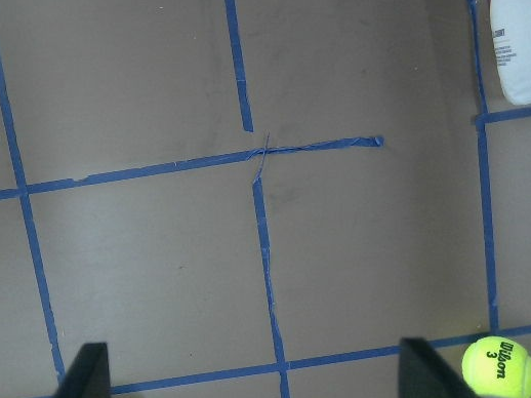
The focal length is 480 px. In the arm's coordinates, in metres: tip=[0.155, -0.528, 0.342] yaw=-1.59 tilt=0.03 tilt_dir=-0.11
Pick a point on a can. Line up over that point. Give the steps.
Can: at (521, 15)
Spot straight below the gripper: (228, 210)
Offset right in the picture ≈ 0.265 m
Offset up in the picture ≈ 0.180 m
Picture right, in the arm's axes = (cos(yaw), sin(yaw)) = (cos(-1.59), sin(-1.59)) = (-0.019, -1.000)
Picture up, in the arm's axes = (-sin(yaw), cos(yaw)) = (1.000, -0.019)
Move = offset right × picture right + offset up × picture up = 0.265 × (-0.019, -1.000) + 0.180 × (1.000, -0.019) = (0.175, -0.268) m
New position = tip + move = (0.155, -0.528) + (0.175, -0.268) = (0.330, -0.796) m
Distance to move = √(0.175² + (-0.268)²) = 0.320 m
Lined up to begin with (within 0.02 m)? 0.320 ≥ 0.02, so no
